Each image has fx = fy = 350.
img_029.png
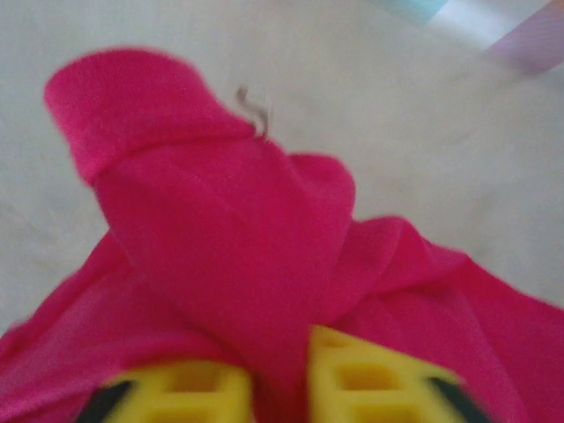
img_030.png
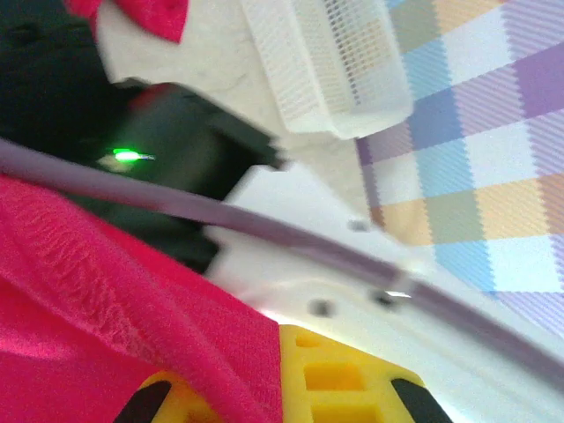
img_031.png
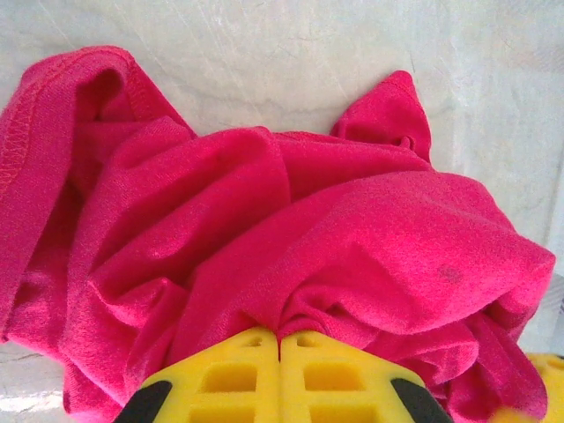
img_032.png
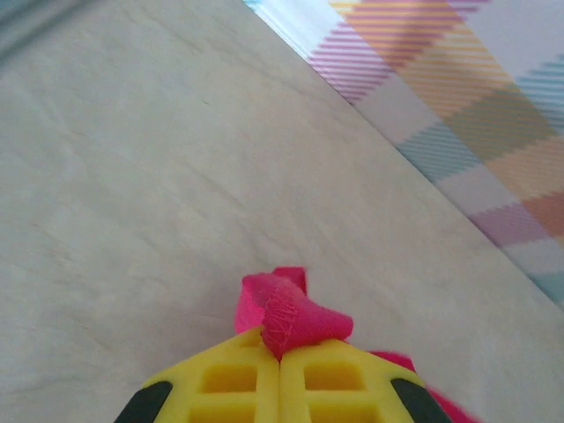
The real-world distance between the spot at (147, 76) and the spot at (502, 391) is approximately 60.6 cm.
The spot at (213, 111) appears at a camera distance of 36.5 cm.
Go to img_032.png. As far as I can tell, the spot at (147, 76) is 33.8 cm from the camera.
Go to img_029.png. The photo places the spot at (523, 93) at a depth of 44.4 cm.
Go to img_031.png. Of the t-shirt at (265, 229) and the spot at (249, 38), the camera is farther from the spot at (249, 38).
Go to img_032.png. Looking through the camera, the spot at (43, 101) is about 28.6 cm away.
